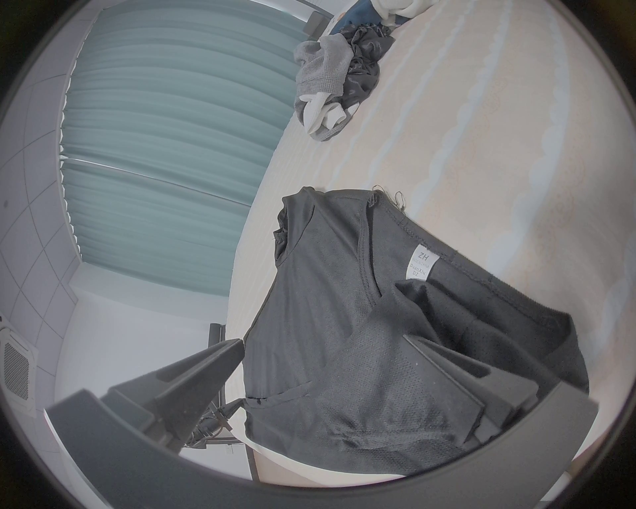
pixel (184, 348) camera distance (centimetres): 173
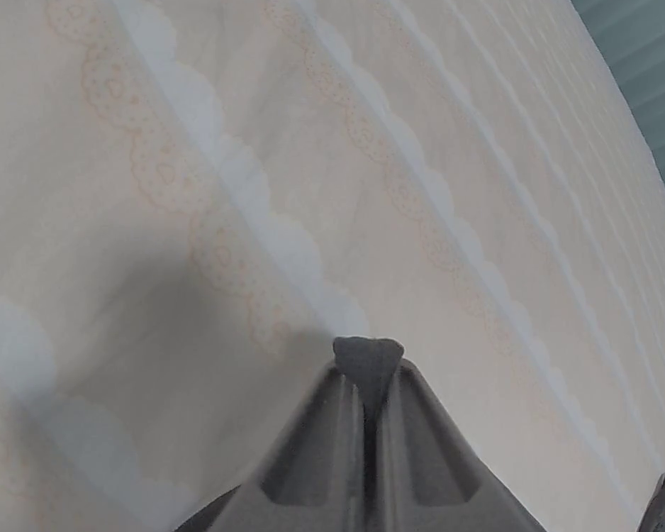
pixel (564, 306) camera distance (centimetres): 22
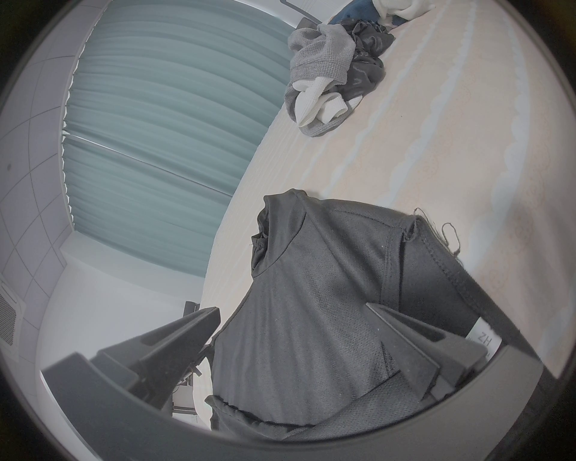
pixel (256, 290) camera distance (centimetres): 25
